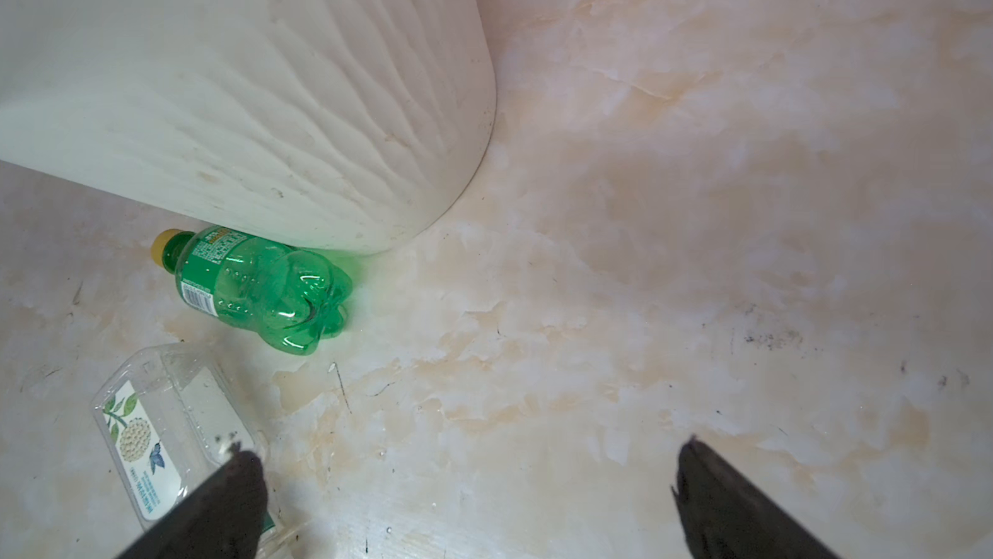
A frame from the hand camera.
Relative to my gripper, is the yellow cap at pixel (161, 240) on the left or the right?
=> left
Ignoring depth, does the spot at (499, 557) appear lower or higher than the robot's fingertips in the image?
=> lower
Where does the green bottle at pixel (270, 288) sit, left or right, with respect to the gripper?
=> left
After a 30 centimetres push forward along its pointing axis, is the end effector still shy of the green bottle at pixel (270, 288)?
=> no
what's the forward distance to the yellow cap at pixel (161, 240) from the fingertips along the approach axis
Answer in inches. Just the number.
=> 8.6
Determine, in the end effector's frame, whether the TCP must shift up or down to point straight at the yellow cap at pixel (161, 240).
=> down
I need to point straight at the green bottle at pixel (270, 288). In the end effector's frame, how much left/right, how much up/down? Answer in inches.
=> left 4.9, then down 2.6
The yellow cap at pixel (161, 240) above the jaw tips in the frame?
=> yes
